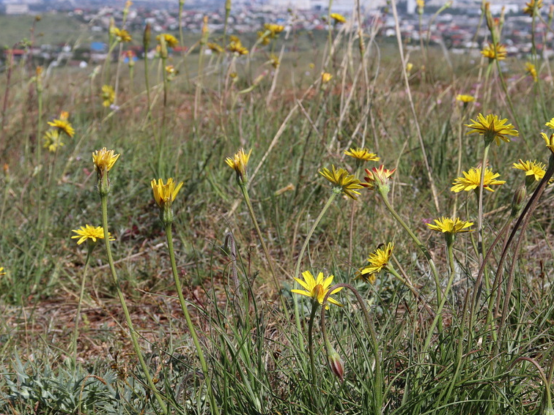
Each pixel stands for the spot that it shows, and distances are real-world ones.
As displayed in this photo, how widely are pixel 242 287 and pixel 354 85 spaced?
4.70ft

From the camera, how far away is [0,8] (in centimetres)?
2554

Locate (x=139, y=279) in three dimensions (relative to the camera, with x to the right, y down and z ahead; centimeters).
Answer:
(-53, 29, 270)

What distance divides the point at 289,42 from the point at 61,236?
278cm

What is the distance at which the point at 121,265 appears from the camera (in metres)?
2.78

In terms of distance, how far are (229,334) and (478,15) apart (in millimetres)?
3500

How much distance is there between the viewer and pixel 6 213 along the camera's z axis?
3165 millimetres

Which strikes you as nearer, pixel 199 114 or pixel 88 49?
pixel 199 114

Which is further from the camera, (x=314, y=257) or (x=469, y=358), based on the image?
(x=314, y=257)

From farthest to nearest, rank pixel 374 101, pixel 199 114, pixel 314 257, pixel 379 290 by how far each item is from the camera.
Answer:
pixel 199 114 → pixel 374 101 → pixel 314 257 → pixel 379 290

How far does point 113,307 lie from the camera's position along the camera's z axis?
258cm

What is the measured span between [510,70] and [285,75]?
182cm

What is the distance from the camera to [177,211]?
2973 mm

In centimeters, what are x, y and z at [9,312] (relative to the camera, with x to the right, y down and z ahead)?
(-95, 38, 252)

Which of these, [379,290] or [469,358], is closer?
[469,358]

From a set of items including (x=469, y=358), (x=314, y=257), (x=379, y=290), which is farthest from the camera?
(x=314, y=257)

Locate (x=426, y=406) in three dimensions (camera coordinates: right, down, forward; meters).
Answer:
(0.32, 0.43, 1.41)

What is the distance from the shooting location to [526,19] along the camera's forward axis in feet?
14.5

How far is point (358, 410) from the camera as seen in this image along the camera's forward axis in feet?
4.93

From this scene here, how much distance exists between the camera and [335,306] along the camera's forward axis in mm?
1760

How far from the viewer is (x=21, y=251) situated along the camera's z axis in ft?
9.60

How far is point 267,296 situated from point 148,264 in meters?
0.73

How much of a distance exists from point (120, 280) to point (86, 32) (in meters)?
2.22
